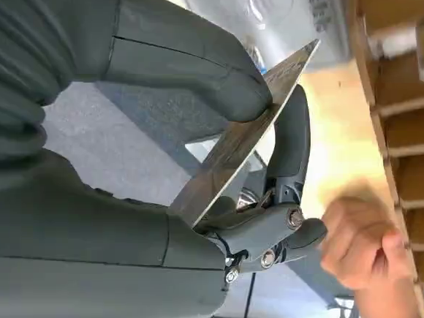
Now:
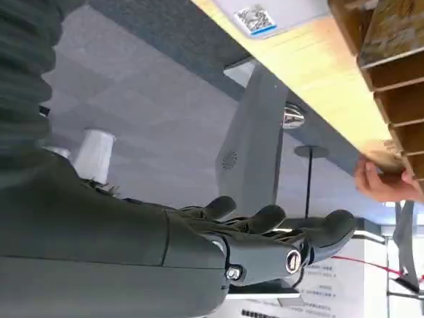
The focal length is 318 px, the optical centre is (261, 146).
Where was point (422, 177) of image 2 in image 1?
out of view
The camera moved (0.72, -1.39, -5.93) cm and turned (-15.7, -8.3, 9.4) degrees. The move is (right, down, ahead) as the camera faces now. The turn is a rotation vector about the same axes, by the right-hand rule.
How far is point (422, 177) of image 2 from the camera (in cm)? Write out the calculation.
In image 1: out of view, so can't triangulate
Depth ≈ 22.9 cm
